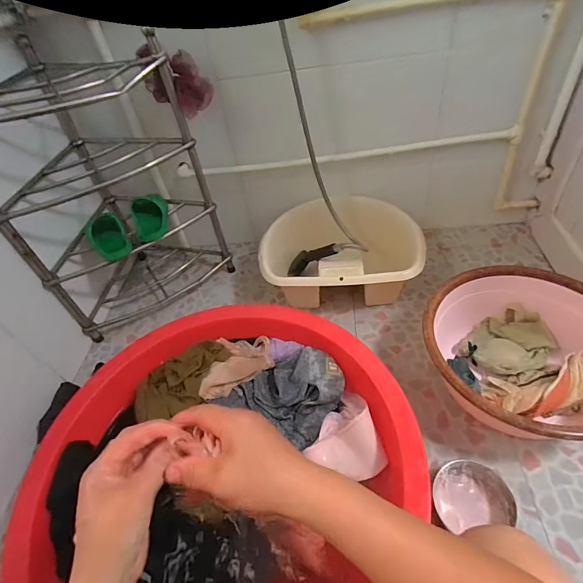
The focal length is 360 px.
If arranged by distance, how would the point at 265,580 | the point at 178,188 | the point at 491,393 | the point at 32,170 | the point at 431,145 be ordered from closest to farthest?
the point at 265,580 → the point at 491,393 → the point at 32,170 → the point at 431,145 → the point at 178,188

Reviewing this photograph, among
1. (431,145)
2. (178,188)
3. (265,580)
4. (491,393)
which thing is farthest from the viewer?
(178,188)

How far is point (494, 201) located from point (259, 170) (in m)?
0.736

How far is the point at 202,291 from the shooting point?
116.0cm

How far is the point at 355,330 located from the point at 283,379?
308 millimetres

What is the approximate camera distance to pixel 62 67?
92.8 centimetres

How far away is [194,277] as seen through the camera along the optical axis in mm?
1199

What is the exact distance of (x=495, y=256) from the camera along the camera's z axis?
1.102 meters

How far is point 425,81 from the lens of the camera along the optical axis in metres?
0.920

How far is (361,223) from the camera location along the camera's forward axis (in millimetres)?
1124

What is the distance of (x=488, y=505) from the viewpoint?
0.667 m

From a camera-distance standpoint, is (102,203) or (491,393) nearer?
(491,393)

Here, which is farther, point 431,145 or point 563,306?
point 431,145

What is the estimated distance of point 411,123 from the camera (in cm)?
100.4

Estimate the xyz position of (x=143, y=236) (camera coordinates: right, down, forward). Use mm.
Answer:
(-411, -152, 1004)

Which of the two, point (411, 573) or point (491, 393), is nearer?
point (411, 573)

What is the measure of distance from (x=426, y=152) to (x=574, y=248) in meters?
0.477

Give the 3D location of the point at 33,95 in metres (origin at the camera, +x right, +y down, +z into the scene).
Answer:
(-0.642, -0.487, 0.897)

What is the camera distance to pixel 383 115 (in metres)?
1.006

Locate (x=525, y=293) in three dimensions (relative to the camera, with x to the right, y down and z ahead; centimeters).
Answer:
(58.8, 0.4, 90.6)

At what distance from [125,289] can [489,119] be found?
1178 mm

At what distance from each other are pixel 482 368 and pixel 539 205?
0.597m

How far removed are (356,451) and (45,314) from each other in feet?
2.721
